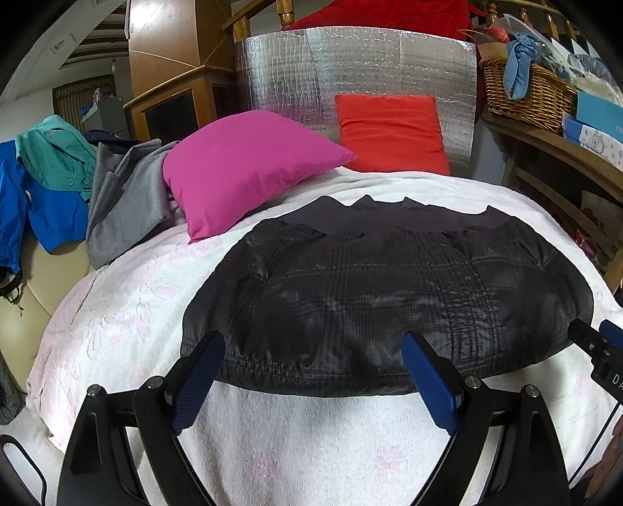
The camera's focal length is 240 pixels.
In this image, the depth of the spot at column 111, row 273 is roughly 0.402 metres.
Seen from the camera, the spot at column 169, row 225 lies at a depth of 0.533 metres.
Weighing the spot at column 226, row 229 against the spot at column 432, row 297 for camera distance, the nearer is the spot at column 432, row 297.
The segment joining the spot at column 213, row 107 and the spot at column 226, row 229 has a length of 0.628 metres.
